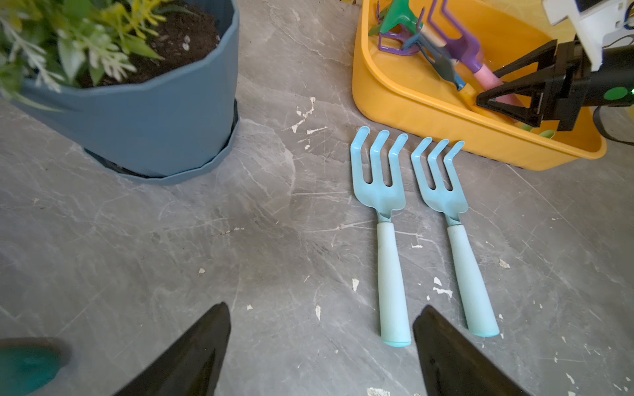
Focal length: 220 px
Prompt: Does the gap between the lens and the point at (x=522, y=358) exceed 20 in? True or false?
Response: False.

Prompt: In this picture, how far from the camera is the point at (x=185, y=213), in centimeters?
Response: Approx. 20.0 cm.

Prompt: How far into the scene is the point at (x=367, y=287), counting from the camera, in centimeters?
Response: Approx. 21.8 cm.

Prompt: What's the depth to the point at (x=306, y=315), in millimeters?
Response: Approx. 196 mm.

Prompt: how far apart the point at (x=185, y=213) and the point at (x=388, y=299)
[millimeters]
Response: Approx. 199 mm.

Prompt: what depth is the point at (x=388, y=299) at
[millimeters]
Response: Approx. 202 mm.

